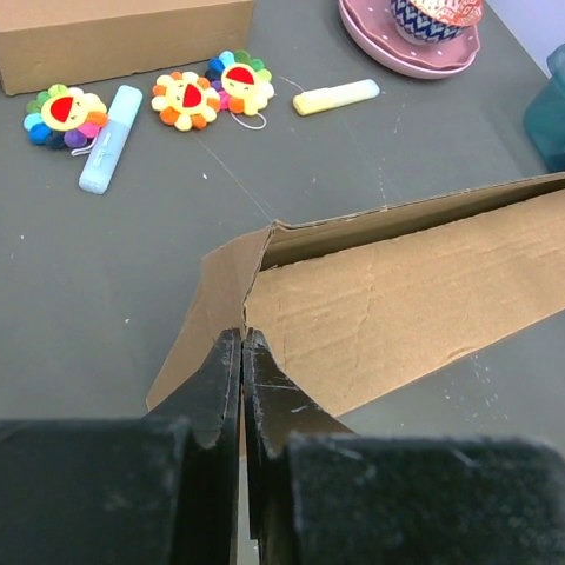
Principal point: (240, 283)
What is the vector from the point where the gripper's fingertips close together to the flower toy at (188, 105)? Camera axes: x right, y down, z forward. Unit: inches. [-2.0, -7.5, 11.4]
